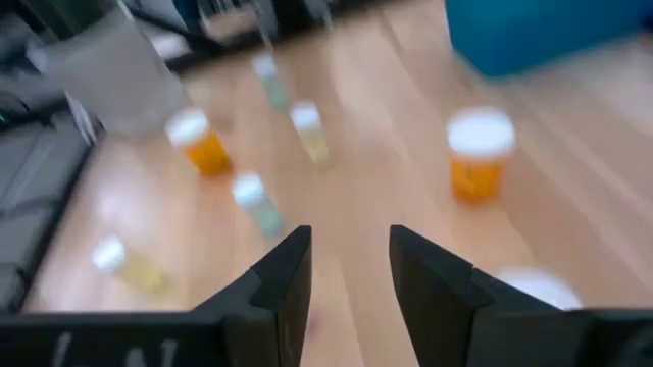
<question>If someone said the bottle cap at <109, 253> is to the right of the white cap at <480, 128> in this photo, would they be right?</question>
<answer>No.</answer>
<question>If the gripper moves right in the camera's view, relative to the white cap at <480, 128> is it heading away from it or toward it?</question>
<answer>Toward it.</answer>
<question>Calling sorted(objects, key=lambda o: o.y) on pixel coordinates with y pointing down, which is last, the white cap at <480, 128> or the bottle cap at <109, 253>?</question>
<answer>The bottle cap.</answer>
